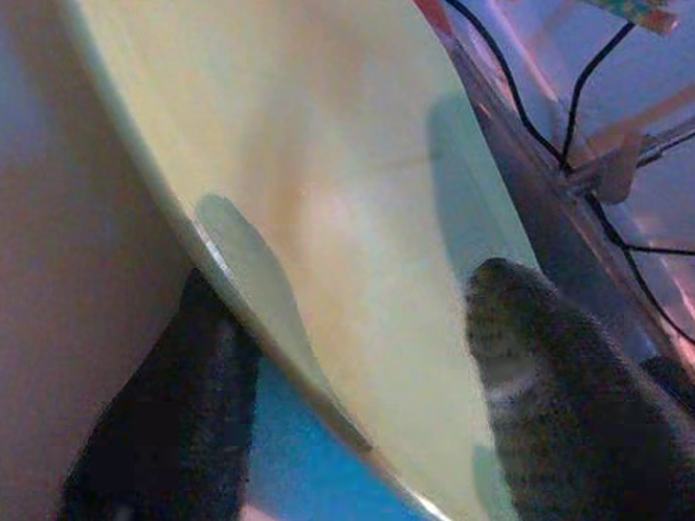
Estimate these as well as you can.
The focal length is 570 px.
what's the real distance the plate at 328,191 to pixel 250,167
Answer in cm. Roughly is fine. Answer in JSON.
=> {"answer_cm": 4}
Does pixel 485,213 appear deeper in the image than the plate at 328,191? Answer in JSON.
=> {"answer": true}
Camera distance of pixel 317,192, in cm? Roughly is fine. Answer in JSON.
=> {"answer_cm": 14}
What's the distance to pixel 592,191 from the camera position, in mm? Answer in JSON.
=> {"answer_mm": 521}
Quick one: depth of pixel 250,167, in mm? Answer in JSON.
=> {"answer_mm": 119}
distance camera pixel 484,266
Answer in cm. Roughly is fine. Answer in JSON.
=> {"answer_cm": 10}
